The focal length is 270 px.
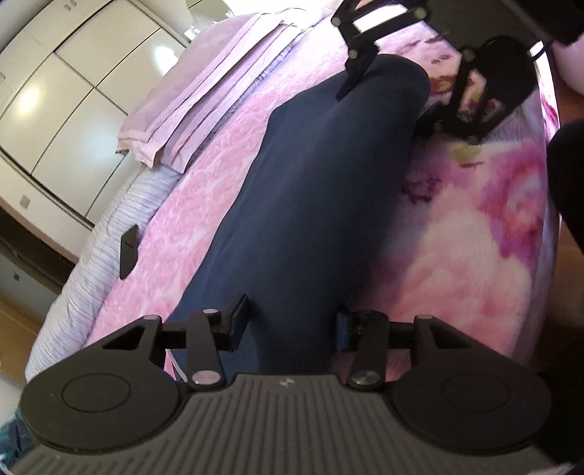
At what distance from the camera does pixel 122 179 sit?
1.825 m

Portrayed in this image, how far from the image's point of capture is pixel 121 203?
75.5 centimetres

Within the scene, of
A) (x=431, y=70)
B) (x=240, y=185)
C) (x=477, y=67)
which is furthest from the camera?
(x=240, y=185)

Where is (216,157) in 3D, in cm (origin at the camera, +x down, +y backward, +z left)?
(-20.0, -63.2, 18.4)

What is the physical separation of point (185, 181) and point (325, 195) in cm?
63.2

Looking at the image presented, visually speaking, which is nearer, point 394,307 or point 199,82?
point 394,307

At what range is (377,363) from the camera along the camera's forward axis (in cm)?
6.8

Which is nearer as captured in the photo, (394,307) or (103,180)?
(394,307)

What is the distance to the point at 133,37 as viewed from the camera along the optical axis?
1.536 meters

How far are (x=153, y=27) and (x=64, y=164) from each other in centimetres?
138.5

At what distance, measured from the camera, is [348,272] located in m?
0.145

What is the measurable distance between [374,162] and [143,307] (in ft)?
1.512

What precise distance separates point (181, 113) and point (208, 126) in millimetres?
97

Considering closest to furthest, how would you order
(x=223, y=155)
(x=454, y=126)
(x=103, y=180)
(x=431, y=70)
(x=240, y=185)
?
(x=454, y=126)
(x=431, y=70)
(x=240, y=185)
(x=223, y=155)
(x=103, y=180)

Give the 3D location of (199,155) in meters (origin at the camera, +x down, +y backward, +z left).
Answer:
(-0.248, -0.758, 0.274)

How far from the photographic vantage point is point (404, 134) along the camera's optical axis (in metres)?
0.168

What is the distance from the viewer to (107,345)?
70 mm

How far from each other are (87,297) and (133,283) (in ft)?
0.803

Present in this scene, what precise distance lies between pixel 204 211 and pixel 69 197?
1982 millimetres

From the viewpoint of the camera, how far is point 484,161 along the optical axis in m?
0.148

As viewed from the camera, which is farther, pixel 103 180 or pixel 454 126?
pixel 103 180

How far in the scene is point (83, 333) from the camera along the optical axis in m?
0.589

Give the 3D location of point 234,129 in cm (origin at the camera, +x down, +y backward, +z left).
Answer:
(-28.8, -67.1, 15.2)
